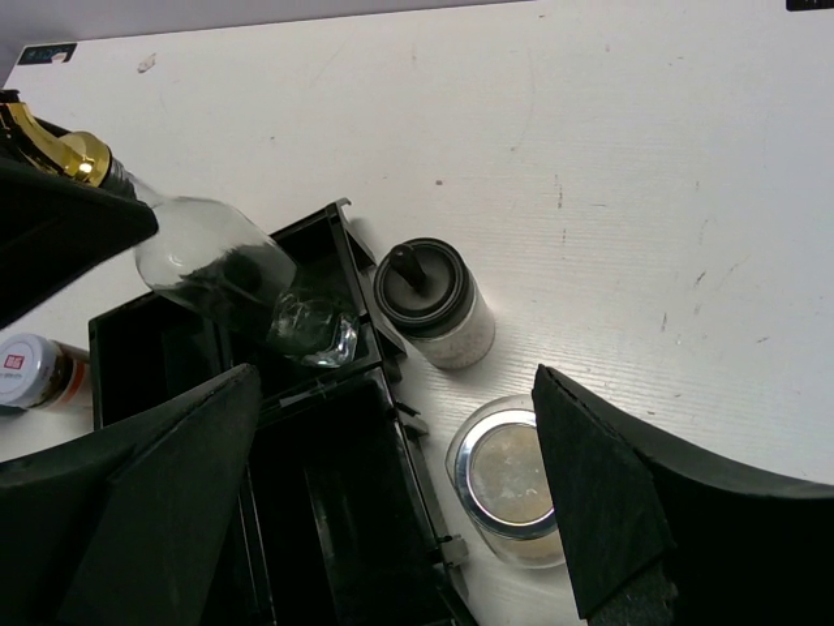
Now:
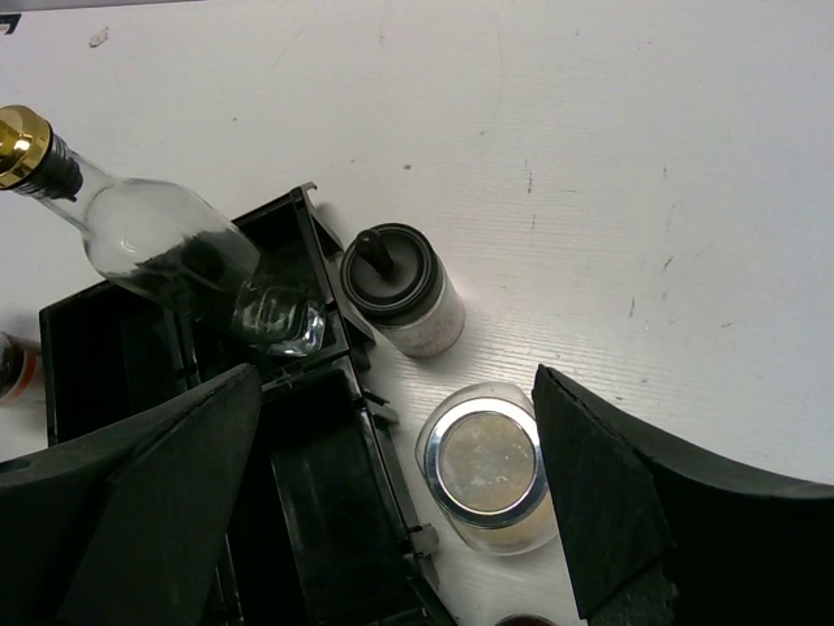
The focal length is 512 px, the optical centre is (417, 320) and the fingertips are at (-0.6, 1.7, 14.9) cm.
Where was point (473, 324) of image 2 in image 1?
[504, 337]
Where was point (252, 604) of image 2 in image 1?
[284, 609]
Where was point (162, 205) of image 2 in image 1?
[206, 221]
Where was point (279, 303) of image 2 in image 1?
[314, 315]
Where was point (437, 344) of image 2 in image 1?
[467, 357]
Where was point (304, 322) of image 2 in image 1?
[337, 334]
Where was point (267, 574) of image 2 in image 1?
[300, 581]
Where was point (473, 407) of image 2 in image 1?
[503, 419]
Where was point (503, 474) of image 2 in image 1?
[533, 487]
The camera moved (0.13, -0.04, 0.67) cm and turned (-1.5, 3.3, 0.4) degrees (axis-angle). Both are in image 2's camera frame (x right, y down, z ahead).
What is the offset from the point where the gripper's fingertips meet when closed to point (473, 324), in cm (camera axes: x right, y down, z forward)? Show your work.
Match in image 1: (504, 337)
Lens distortion: small
With the camera's turn undone = (504, 337) rotated by (1.5, -3.3, -0.4) degrees = (474, 323)
Disparity in x = 474 - 473 = 1 px, too small to triangulate
Estimated depth ≈ 40.6 cm
Right of the camera = (x - centre x) × depth / focal length = (473 - 417) × 40.6 / 512 = 4.4 cm
Down from the camera = (y - centre y) × depth / focal length = (324 - 320) × 40.6 / 512 = 0.3 cm
From the fingertips = (right, down, depth) - fingertips = (4.4, 0.3, 40.6) - (-0.6, 1.7, 14.9) = (5.0, -1.4, 25.7) cm
If I closed now, would that point be between the fingertips? no
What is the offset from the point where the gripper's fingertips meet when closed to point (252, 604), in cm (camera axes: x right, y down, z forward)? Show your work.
Match in image 1: (284, 609)
Lens distortion: small
With the camera's turn undone = (284, 609) rotated by (1.5, -3.3, -0.4) degrees = (256, 597)
Disparity in y = 597 - 604 = -7 px, too small to triangulate
Estimated depth ≈ 31.4 cm
Right of the camera ≈ -10.3 cm
Down from the camera ≈ 17.6 cm
From the fingertips = (right, down, depth) - fingertips = (-10.3, 17.6, 31.4) - (-0.6, 1.7, 14.9) = (-9.7, 15.9, 16.5) cm
If I closed now, would that point be between the fingertips? no
